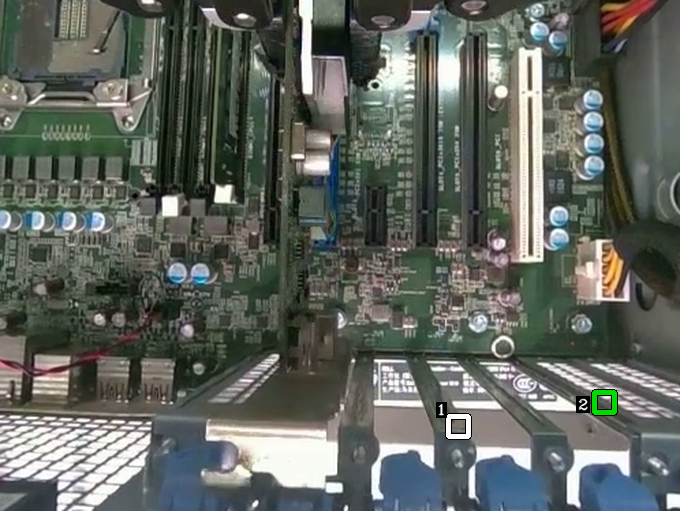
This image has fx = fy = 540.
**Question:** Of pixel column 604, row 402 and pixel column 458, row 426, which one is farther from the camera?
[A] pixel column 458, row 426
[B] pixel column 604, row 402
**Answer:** [B] pixel column 604, row 402

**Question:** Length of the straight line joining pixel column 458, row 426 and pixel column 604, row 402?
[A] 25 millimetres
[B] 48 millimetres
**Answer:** [B] 48 millimetres

